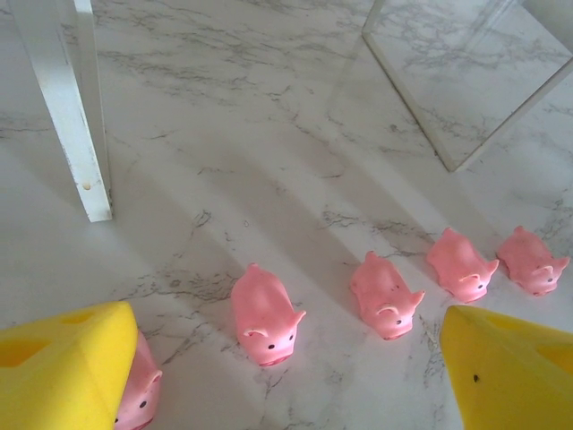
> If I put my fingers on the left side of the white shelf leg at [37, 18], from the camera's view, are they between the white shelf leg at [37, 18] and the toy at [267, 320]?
no
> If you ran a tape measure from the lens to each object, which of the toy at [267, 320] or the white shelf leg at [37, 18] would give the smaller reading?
the white shelf leg
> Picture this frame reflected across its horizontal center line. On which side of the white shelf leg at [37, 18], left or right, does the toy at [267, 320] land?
right
